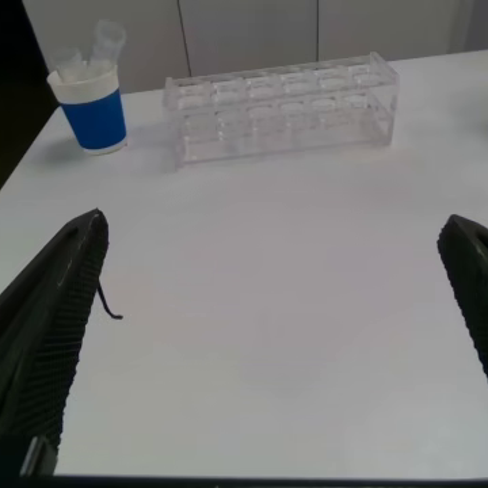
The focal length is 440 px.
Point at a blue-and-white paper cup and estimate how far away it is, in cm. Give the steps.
Pixel: (87, 96)
Edge pixels: (83, 80), (94, 154)
Apparent span = √((94 - 83)² + (154 - 80)²) = 75 px
Actual span ≈ 8.6 cm
Depth = focal length × actual span / apparent span = 440 × 8.6 / 75 = 50.5 cm
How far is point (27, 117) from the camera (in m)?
2.662
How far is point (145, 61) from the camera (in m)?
1.295
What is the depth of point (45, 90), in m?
2.976
